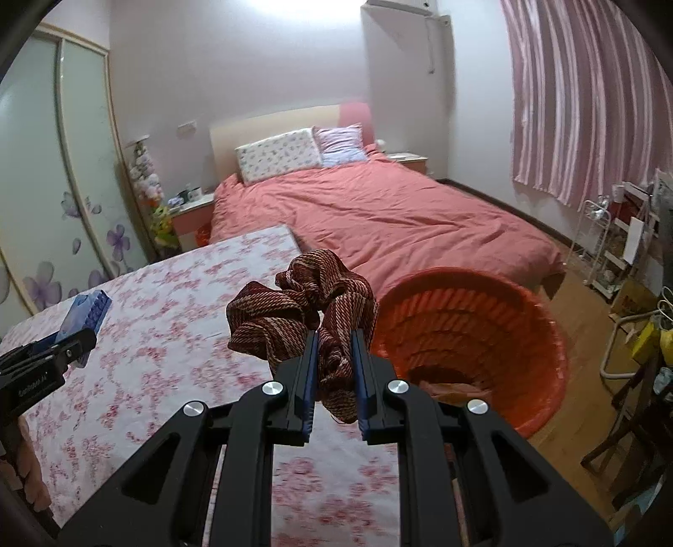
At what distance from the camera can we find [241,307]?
123 millimetres

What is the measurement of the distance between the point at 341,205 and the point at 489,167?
2011 millimetres

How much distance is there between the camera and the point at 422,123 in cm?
240.9

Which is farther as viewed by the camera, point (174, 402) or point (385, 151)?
point (385, 151)

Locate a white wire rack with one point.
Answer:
(593, 240)

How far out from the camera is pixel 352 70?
74.22 inches

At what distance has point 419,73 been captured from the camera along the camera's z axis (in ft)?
6.785

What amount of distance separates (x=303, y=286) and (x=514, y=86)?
2664mm

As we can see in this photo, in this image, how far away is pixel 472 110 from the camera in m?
2.104

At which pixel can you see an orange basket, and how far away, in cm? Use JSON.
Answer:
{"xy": [526, 320], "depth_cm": 29.6}

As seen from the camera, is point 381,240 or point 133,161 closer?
point 381,240

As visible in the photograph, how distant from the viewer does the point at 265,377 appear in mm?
240

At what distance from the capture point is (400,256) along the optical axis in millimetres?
832

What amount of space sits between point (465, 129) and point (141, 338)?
316.4 cm

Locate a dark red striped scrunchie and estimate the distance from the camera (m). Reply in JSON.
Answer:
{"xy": [295, 311], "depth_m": 0.121}

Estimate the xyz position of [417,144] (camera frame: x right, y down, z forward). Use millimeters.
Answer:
(885, -1431, 2524)

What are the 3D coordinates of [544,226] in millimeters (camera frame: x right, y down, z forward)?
(1954, -454, 1847)

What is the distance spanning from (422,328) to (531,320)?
184 mm

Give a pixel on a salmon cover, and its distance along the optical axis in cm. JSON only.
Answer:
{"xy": [400, 219], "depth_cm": 110.9}

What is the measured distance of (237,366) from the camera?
0.253m

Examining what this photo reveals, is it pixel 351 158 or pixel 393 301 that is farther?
pixel 351 158

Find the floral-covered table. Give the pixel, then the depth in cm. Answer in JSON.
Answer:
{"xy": [147, 357], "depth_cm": 26.3}
